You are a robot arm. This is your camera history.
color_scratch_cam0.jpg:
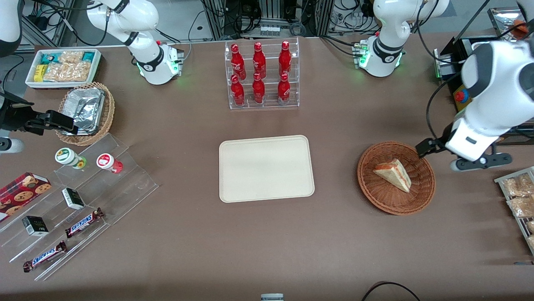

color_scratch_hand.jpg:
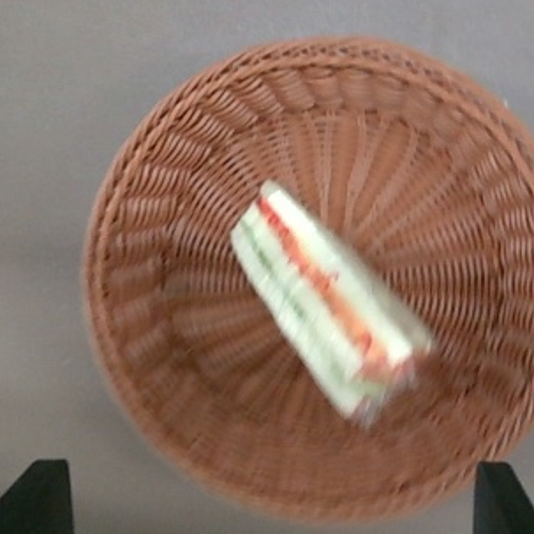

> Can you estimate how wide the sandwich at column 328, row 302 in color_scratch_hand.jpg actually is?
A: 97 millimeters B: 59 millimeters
B
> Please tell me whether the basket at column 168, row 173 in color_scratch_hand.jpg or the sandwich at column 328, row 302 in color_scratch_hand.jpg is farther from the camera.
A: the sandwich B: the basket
B
